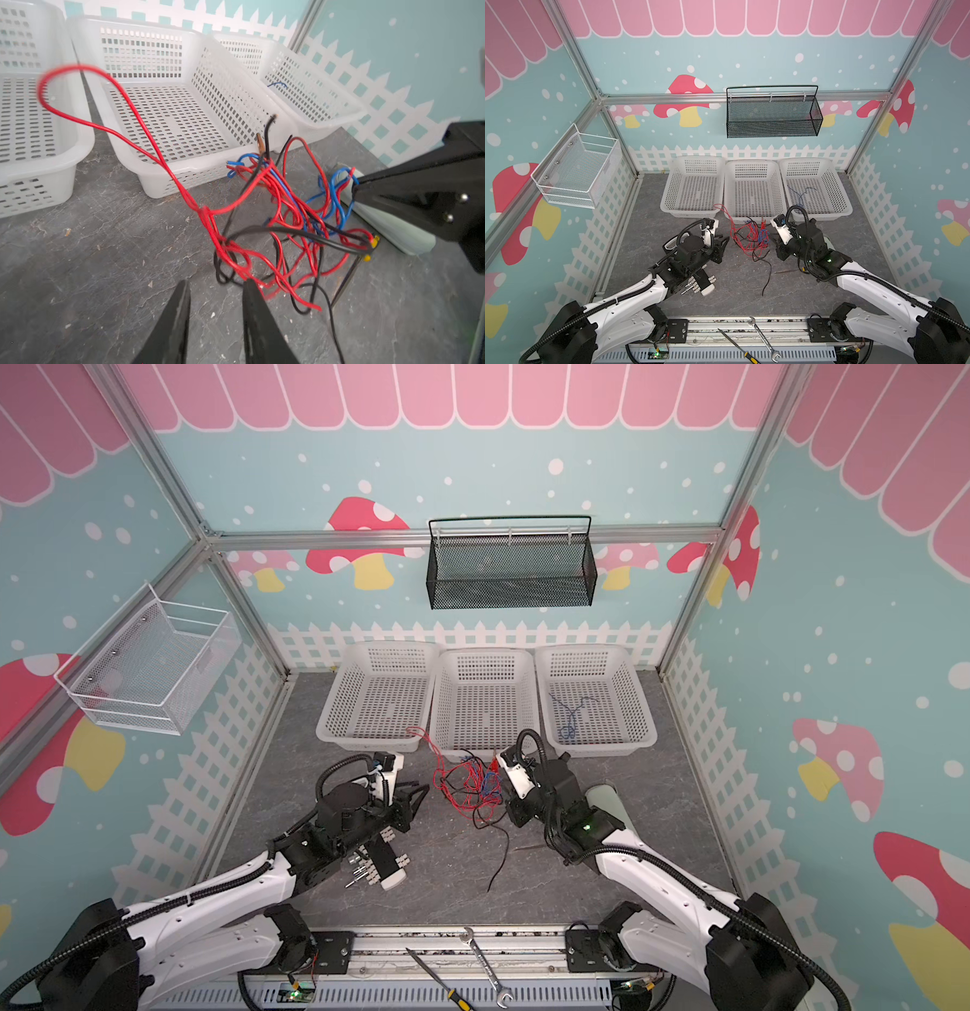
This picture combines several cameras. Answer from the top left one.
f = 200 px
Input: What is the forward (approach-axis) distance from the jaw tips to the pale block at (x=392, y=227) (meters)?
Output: 0.215m.
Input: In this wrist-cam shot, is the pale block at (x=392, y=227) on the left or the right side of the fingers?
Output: Right.
